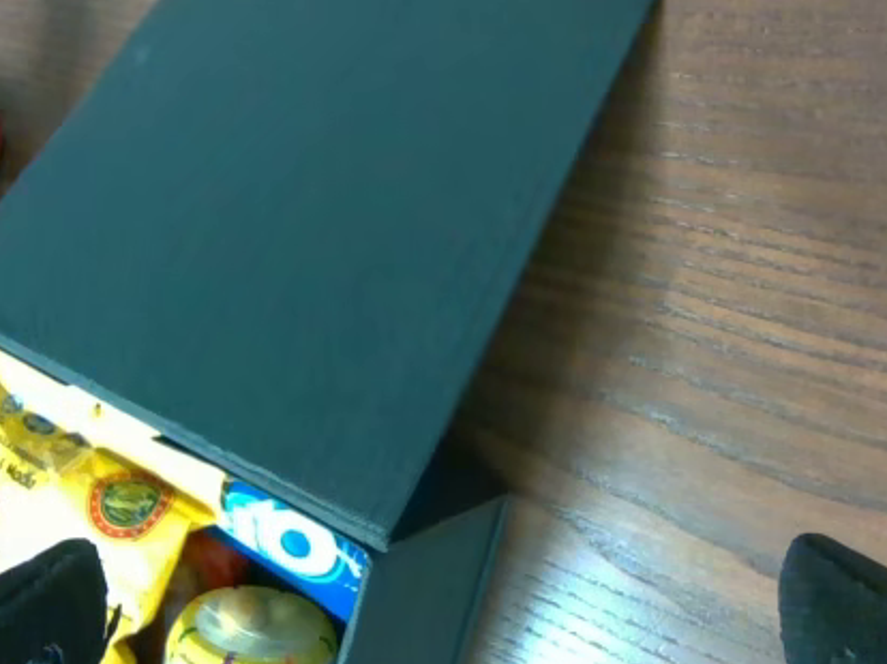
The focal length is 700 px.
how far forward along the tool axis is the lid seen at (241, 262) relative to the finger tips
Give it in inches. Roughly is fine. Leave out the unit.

5

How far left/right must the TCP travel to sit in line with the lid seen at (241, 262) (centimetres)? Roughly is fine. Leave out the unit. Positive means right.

-6

